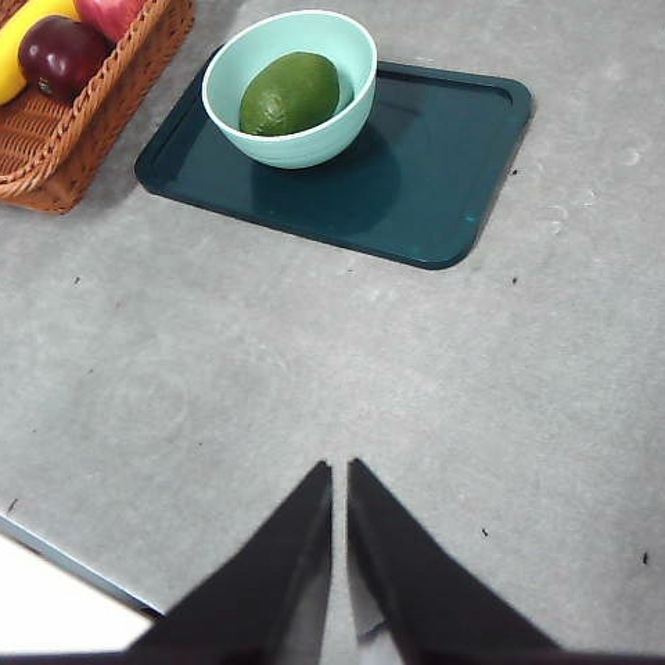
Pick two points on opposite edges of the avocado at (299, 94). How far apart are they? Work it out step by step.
Real size ≈ 6.5 cm
Edges: (243, 94), (338, 94)
Size in the image = 338 - 243 = 95 px
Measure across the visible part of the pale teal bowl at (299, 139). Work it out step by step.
Real size ≈ 11.4 cm
Edges: (201, 89), (374, 89)
Size in the image = 374 - 201 = 173 px
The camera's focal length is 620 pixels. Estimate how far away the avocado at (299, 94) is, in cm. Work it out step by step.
Depth = focal length × real size / size in the image = 620 × 6.5 / 95 = 42.4 cm
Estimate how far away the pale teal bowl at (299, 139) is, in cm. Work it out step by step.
Depth = focal length × real size / size in the image = 620 × 11.4 / 173 = 40.9 cm
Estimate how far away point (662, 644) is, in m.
0.28
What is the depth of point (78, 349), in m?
0.42
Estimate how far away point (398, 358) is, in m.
0.37
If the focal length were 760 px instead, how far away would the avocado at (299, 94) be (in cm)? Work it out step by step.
Depth = focal length × real size / size in the image = 760 × 6.5 / 95 = 52.0 cm
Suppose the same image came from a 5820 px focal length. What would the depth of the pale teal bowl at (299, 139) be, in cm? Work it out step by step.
Depth = focal length × real size / size in the image = 5820 × 11.4 / 173 = 383.5 cm
